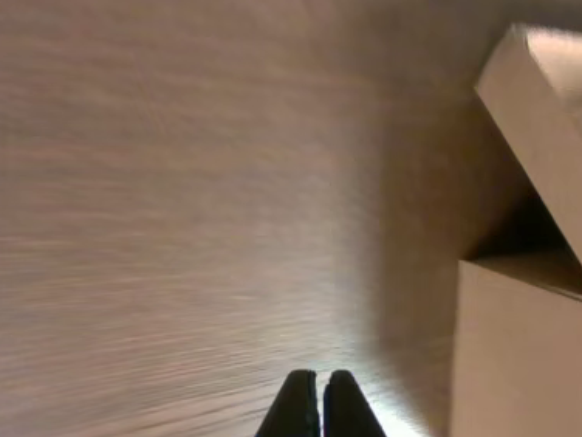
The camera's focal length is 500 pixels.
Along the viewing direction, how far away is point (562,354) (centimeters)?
22.7 centimeters
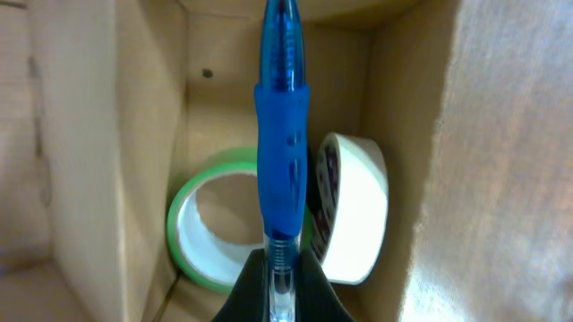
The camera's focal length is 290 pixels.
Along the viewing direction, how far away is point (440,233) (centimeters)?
25.1 centimeters
